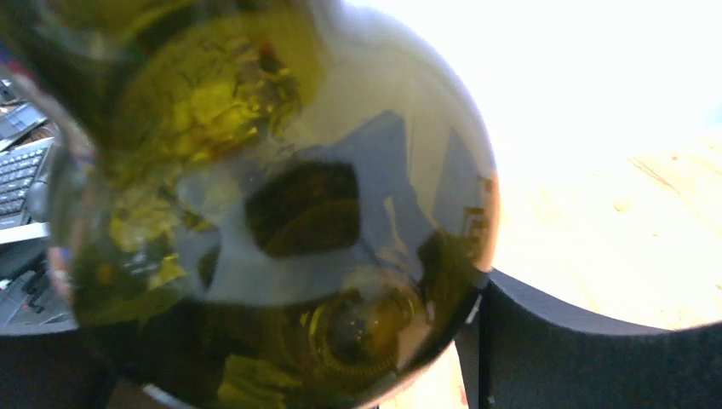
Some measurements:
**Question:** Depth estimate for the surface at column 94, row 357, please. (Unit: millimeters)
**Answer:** around 64 millimeters

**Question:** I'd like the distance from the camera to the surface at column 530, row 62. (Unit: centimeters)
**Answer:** around 59.1 centimeters

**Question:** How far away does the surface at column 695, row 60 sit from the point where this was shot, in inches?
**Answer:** around 23.3 inches

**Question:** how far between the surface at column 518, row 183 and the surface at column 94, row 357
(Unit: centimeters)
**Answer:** around 73.7 centimeters

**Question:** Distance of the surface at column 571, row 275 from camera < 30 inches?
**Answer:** yes

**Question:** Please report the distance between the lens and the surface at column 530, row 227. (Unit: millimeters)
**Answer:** around 618 millimeters

